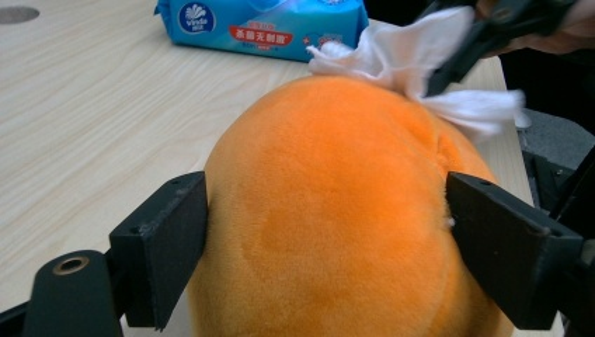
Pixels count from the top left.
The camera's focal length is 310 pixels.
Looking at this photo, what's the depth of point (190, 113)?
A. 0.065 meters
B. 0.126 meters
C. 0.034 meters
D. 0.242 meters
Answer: D
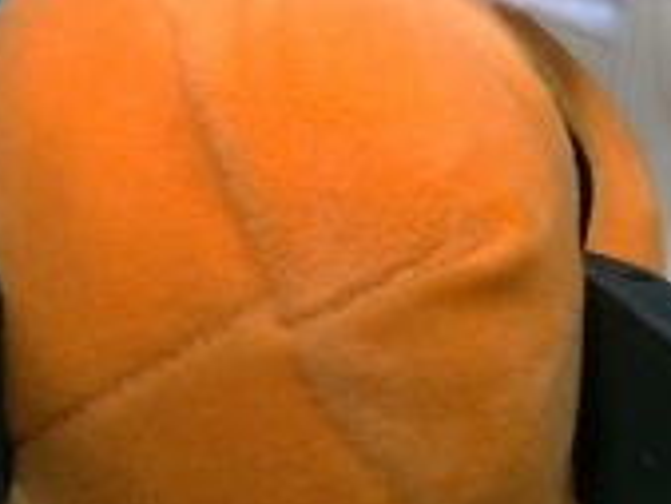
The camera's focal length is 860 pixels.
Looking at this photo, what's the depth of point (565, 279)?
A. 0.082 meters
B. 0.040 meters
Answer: A
